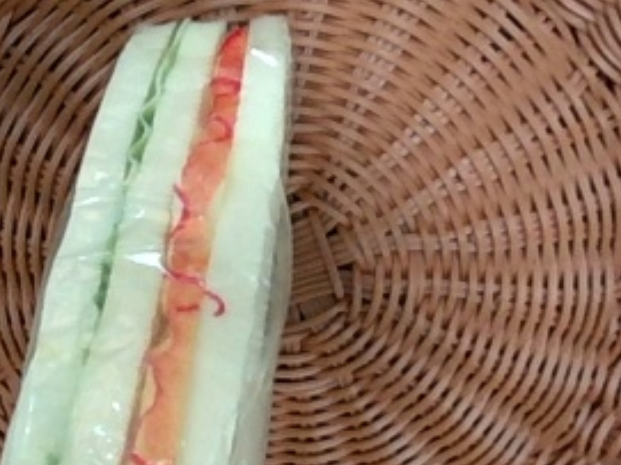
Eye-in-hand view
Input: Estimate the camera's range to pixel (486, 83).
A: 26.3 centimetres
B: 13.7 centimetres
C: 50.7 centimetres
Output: A
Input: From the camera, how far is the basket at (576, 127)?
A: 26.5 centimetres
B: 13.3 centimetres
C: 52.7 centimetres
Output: A
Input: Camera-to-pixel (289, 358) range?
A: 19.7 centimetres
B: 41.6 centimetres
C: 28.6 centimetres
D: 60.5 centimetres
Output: C
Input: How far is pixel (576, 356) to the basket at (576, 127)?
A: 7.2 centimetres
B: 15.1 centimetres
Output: A
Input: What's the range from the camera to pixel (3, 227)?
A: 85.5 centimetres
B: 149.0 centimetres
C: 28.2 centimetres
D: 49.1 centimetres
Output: C
